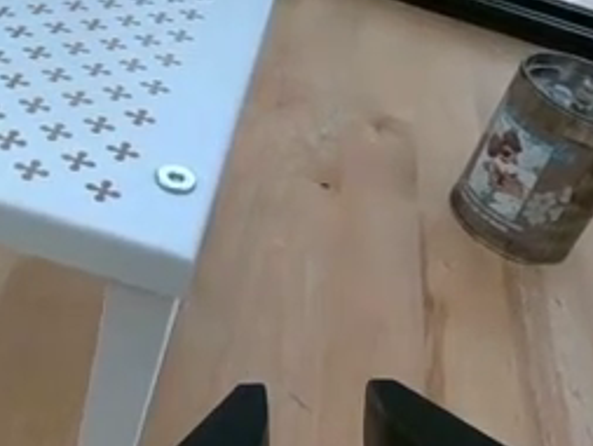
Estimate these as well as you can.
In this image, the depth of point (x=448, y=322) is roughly 0.373 meters.
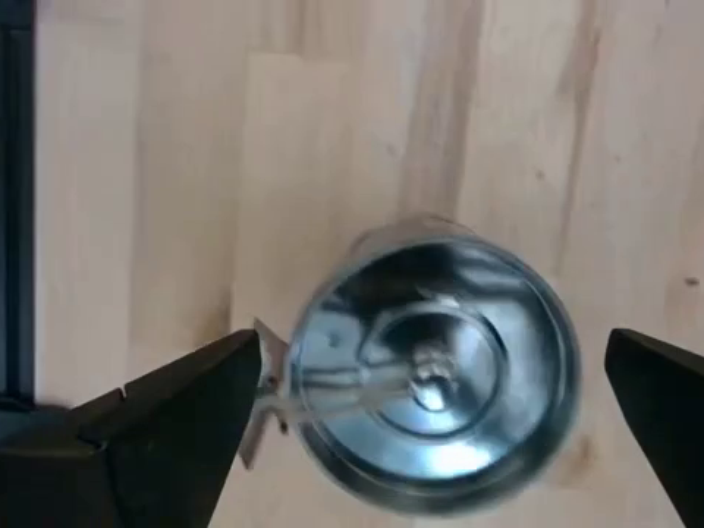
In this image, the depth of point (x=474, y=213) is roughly 0.200 meters.
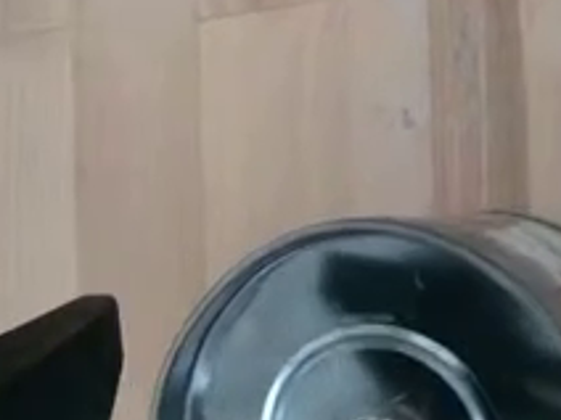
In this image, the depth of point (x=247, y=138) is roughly 0.245 meters.
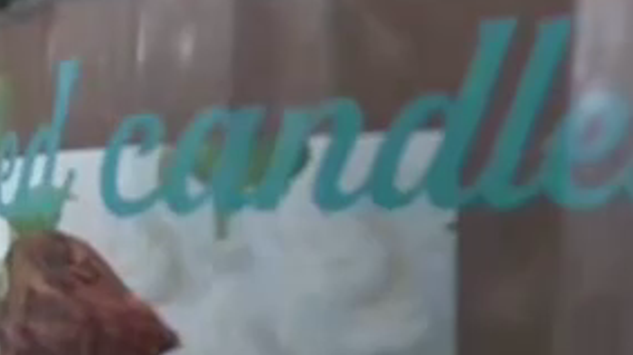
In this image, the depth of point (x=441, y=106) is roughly 0.047 meters.
